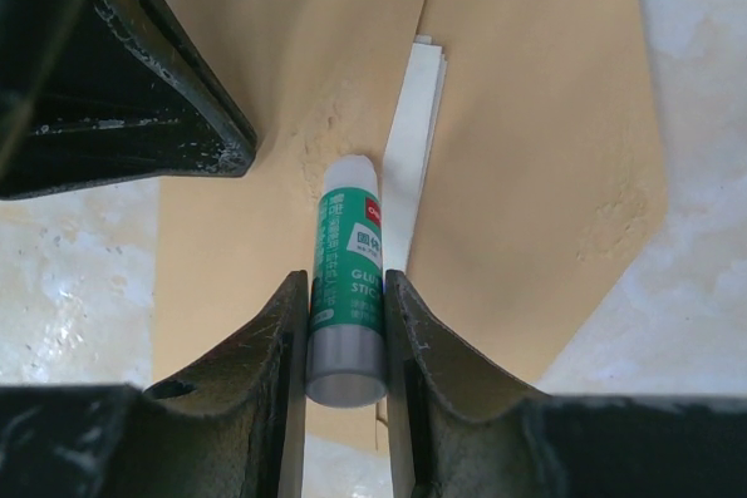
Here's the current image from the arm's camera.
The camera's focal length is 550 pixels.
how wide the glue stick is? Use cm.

About 1.7 cm

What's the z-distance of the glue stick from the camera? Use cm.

About 13.2 cm

